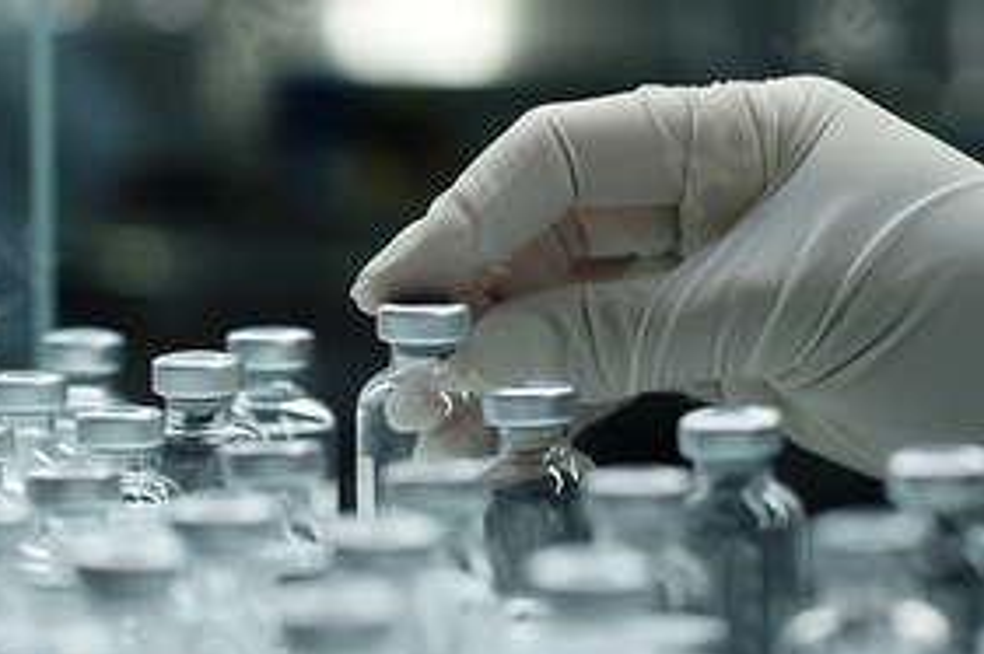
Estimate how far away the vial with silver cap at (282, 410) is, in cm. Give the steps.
Opposite edges: (274, 326), (323, 517)
Real size ≈ 4.7 cm
Size in the image = sqrt((323 - 274)^2 + (517 - 326)^2) = 197 px
Focal length ≈ 3970 px
Depth = focal length * real size / size in the image = 3970 * 4.7 / 197 = 94.7 cm
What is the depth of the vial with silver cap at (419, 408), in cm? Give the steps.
Opposite edges: (379, 306), (378, 509)
Real size ≈ 4.6 cm
Size in the image = sqrt((379 - 378)^2 + (509 - 306)^2) = 203 px
Depth = focal length * real size / size in the image = 3970 * 4.6 / 203 = 90.0 cm
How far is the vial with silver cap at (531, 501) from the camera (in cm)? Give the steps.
Opposite edges: (519, 385), (521, 591)
Real size ≈ 4.5 cm
Size in the image = sqrt((521 - 519)^2 + (591 - 385)^2) = 206 px
Depth = focal length * real size / size in the image = 3970 * 4.5 / 206 = 86.7 cm
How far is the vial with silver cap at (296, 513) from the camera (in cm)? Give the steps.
Opposite edges: (277, 441), (278, 580)
Real size ≈ 2.7 cm
Size in the image = sqrt((278 - 277)^2 + (580 - 441)^2) = 139 px
Depth = focal length * real size / size in the image = 3970 * 2.7 / 139 = 77.1 cm
